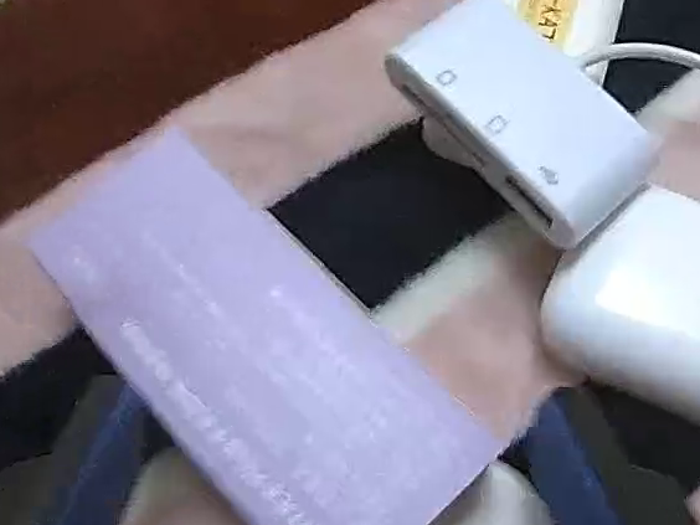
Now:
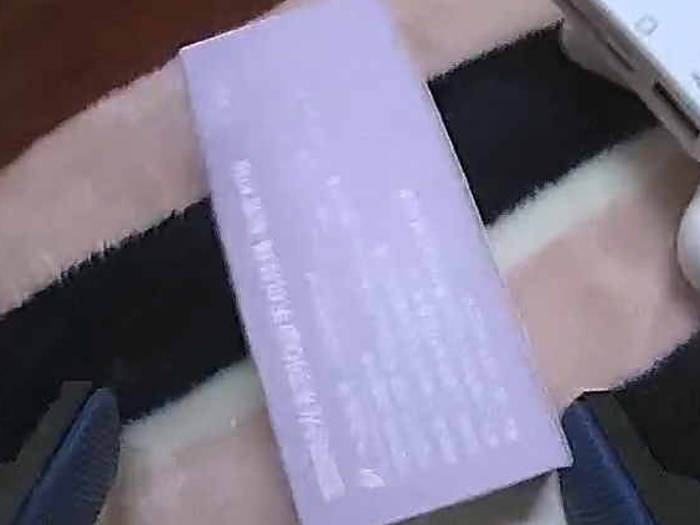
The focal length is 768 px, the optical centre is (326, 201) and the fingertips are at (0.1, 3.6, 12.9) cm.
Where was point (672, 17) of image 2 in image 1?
[519, 114]
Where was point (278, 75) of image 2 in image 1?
[133, 223]
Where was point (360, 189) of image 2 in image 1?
[239, 304]
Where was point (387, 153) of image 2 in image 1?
[255, 273]
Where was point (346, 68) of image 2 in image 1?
[194, 211]
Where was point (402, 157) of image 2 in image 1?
[270, 274]
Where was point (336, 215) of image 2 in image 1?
[234, 328]
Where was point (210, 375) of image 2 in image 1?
[153, 452]
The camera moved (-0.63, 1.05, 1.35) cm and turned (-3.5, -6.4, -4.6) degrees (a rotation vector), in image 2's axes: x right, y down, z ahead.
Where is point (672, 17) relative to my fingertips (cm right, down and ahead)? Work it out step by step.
In image 1: (519, 114)
Lens distortion: too large to triangulate
Depth ≈ 12.1 cm
Right of the camera ≈ 6.0 cm
Down from the camera ≈ -3.2 cm
From the fingertips = (right, down, depth) − fingertips = (6.0, -3.2, 12.1) − (0.1, 3.6, 12.9) = (5.9, -6.8, -0.8) cm
If I closed now, would that point be between the fingertips? no
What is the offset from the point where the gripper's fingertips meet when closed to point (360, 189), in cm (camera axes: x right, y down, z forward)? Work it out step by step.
In image 1: (239, 304)
Lens distortion: small
Corrected for the turn = (239, 304) rotated by (3.5, 6.4, 4.6) degrees = (319, 252)
Parallax in y = 252 − 189 = 63 px
Pixels from centre = 252 − 201 = 51 px
Depth = (focal length × move down − pixels from centre × move ahead) / parallax = (768 × 1.05 − 51 × 1.35) / 63 = (806.4 − 68.85) / 63 = 737.55 / 63 = 11.7 cm
Right of the camera = (x − centre x) × depth / focal length = (360 − 326) × 11.7 / 768 = 0.5 cm
Down from the camera = (y − centre y) × depth / focal length = (189 − 201) × 11.7 / 768 = -0.2 cm
From the fingertips = (right, down, depth) − fingertips = (0.5, -0.2, 11.7) − (0.1, 3.6, 12.9) = (0.4, -3.8, -1.2) cm
If I closed now, would that point be between the fingertips? no
